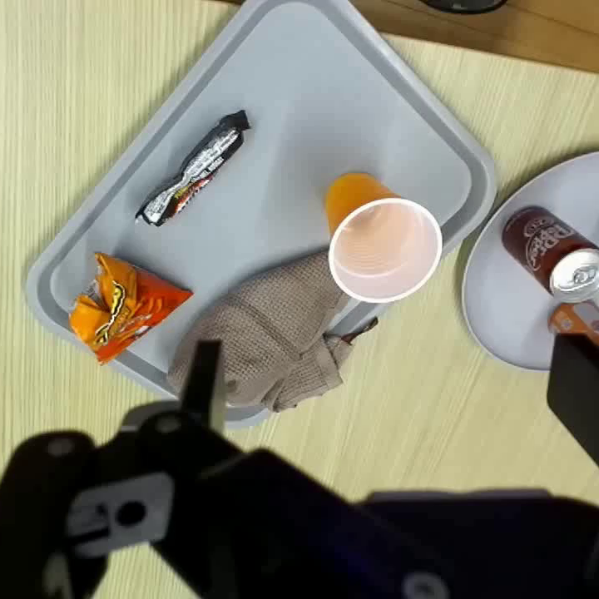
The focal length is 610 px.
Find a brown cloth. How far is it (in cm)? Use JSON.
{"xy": [269, 319], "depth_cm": 60.7}
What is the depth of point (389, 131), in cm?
56.3
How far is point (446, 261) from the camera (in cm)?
64.2
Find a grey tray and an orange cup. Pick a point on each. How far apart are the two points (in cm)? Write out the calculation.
Grey tray: pixel (299, 65), depth: about 52.6 cm
Orange cup: pixel (384, 254), depth: about 55.6 cm
Offset across the image: about 18.1 cm
Depth offset = 55.6 - 52.6 = 3.0 cm
Straight-line distance = sqrt(offset across the image^2 + depth offset^2) = sqrt(18.1^2 + 3.0^2) = 18.3 cm
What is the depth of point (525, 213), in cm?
60.6
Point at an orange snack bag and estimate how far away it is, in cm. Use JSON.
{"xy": [129, 300], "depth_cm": 54.8}
